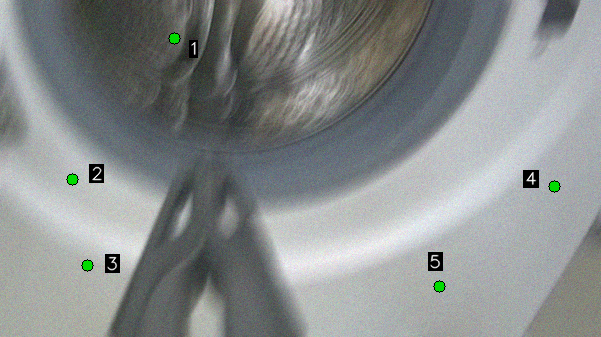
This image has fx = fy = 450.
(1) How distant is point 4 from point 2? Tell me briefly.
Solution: My estimate is 41.7 cm.
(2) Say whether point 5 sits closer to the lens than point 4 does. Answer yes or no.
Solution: no
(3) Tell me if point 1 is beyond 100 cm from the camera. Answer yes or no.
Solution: no
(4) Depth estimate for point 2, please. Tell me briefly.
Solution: Roughly 37.0 cm from the viewpoint.
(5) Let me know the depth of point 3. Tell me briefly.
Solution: It's about 40.8 cm away.
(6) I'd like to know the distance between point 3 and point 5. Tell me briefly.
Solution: 35.4 cm
